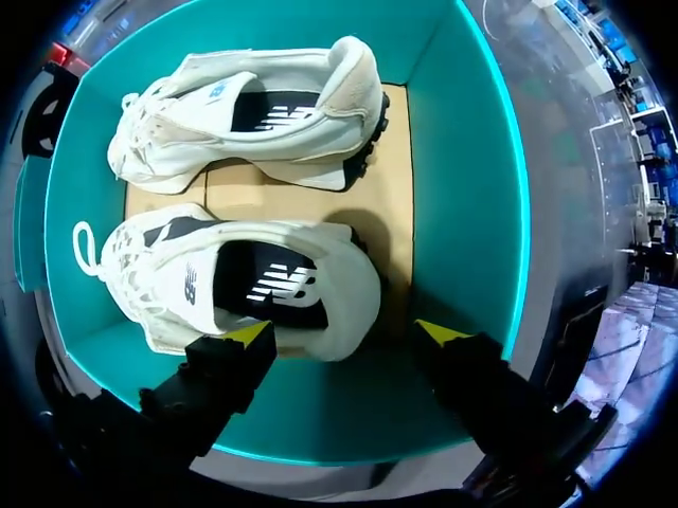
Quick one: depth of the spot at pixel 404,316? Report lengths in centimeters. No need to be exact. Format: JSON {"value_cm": 21}
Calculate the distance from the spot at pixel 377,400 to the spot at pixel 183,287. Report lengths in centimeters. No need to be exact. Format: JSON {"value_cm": 15}
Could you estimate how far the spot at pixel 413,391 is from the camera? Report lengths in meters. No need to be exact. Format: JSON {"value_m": 0.14}
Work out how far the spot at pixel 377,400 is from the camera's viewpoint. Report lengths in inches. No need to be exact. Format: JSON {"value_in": 5}
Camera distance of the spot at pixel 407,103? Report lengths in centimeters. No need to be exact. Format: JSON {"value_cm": 20}
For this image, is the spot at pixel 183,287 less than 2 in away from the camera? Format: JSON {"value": false}
